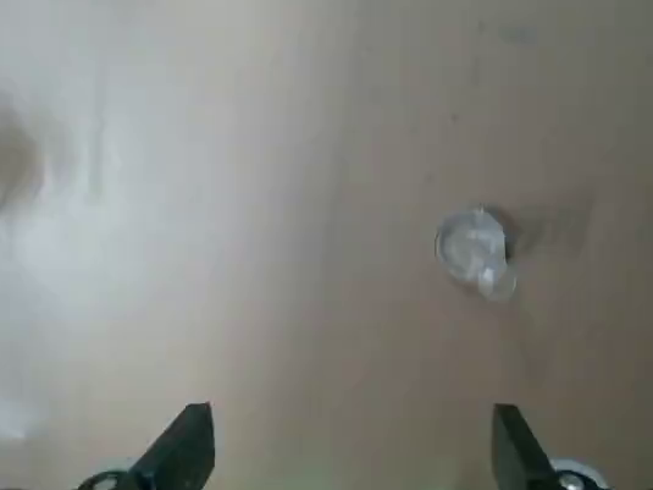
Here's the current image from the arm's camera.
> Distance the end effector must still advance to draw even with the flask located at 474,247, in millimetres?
420 mm
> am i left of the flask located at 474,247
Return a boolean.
True
